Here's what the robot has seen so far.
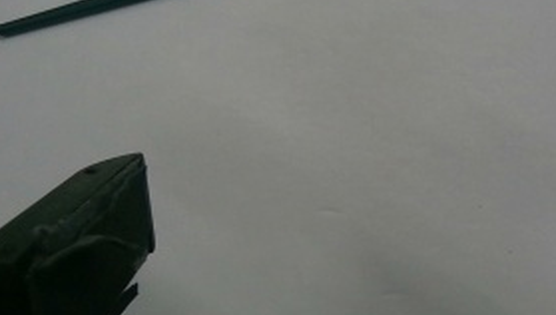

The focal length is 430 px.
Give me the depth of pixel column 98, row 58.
Pixel column 98, row 58 sits about 7.8 inches away.
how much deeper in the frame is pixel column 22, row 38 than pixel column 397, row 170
Just about 1.8 inches.
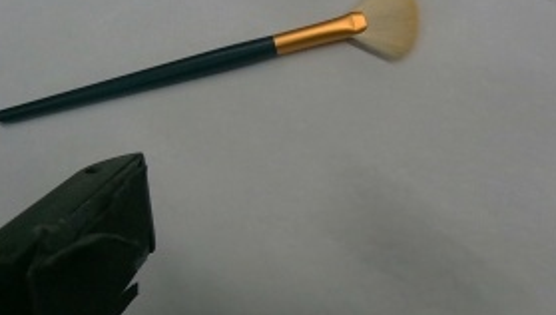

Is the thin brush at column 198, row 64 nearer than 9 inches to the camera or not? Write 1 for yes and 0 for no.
1
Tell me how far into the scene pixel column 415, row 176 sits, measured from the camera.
Close to 5.9 inches.
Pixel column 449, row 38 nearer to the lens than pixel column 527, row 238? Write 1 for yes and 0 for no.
0
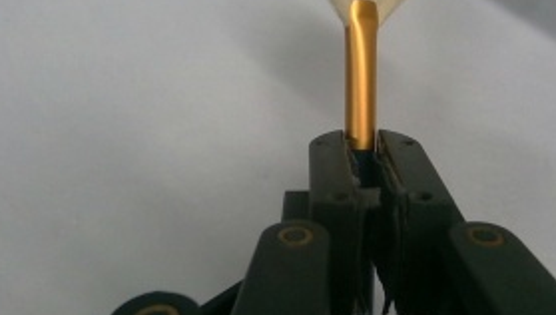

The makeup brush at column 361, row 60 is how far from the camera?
Its depth is about 3.8 inches.
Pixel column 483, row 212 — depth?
Depth: 5.3 inches.
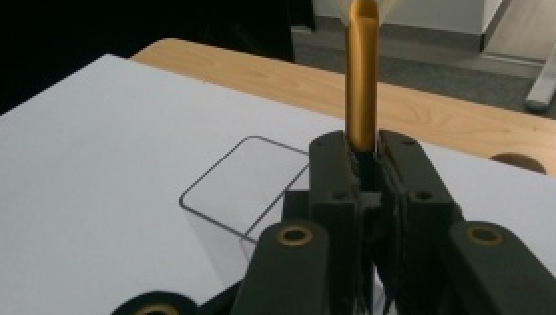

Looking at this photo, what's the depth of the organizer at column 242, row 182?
It's 10.1 inches away.
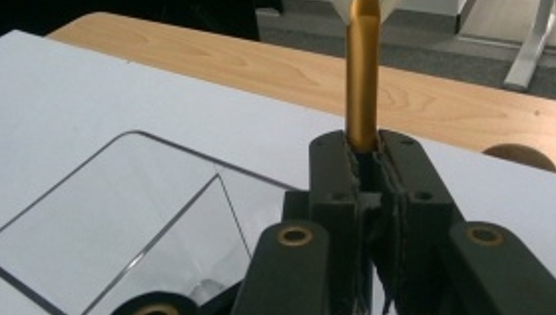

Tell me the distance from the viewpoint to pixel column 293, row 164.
About 11.3 inches.
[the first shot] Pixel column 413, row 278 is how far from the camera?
Maybe 5.8 inches.
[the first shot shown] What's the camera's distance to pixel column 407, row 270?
It's about 5.9 inches away.
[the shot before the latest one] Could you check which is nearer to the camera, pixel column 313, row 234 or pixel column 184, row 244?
Pixel column 313, row 234, I think.
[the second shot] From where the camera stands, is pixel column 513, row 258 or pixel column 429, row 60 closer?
Pixel column 513, row 258 is nearer the lens.
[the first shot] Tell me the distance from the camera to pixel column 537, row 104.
Around 6.5 inches.
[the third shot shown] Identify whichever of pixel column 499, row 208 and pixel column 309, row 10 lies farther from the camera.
Pixel column 309, row 10, it's more distant.
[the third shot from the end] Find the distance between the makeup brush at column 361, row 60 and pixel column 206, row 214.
Around 3.1 inches.
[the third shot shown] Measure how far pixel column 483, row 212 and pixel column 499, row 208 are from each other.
It's about 0.2 inches.
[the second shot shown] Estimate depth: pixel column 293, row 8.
Its depth is about 6.8 inches.
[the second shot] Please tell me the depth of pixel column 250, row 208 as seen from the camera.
Roughly 6.1 inches.
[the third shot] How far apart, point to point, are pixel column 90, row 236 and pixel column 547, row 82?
Roughly 6.4 inches.
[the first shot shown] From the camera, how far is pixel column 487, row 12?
Looks like 7.2 inches.
